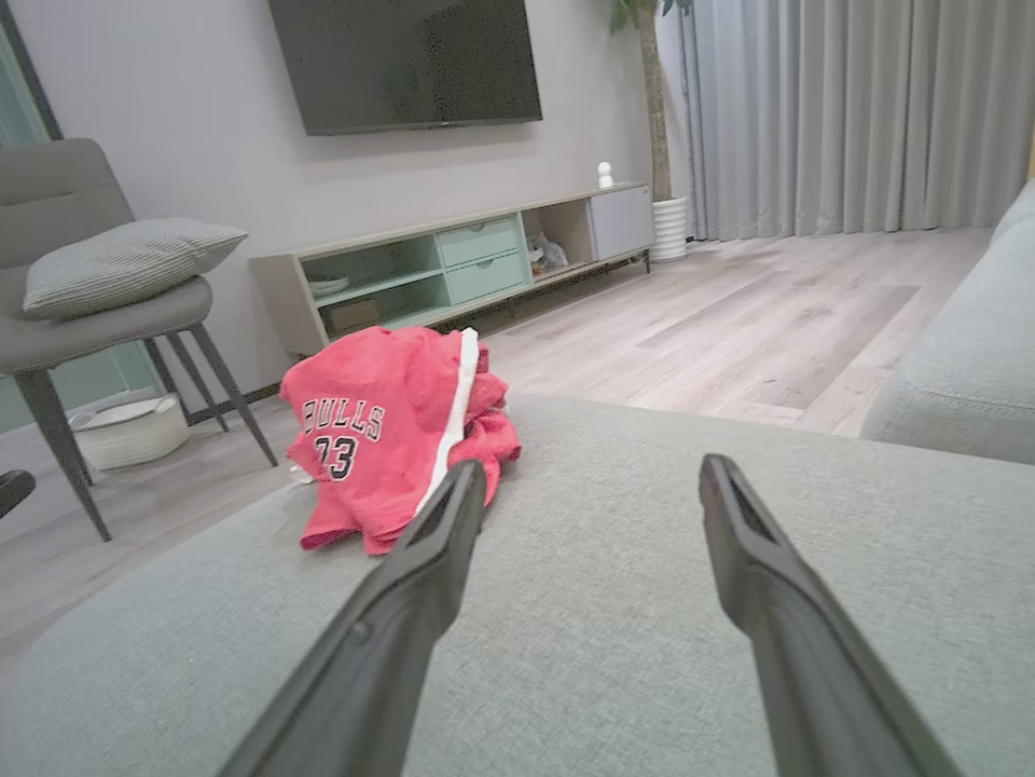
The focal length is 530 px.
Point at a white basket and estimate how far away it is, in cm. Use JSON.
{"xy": [126, 428], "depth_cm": 157.9}
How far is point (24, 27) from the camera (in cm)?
134.4
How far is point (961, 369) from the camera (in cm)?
52.9
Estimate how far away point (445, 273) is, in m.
2.134
